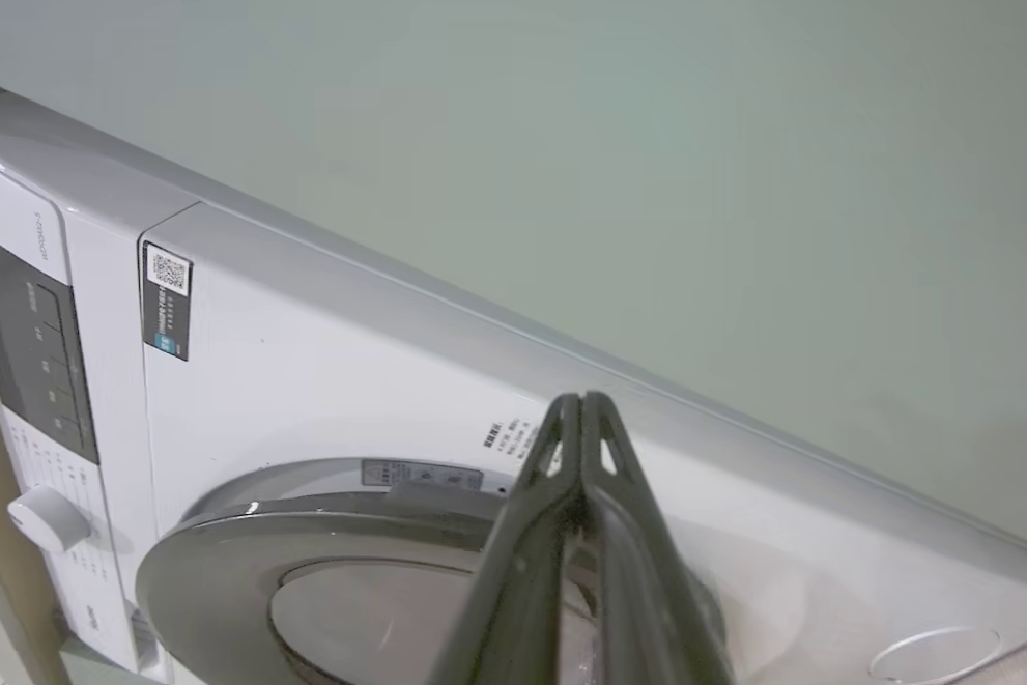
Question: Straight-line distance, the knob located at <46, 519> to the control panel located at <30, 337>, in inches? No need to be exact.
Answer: About 7in, straight-line.

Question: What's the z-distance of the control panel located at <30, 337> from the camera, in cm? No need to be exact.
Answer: Roughly 30cm from the viewpoint.

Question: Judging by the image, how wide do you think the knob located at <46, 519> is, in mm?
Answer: 56mm or so.

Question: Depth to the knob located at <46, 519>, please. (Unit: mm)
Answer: Roughly 382mm.

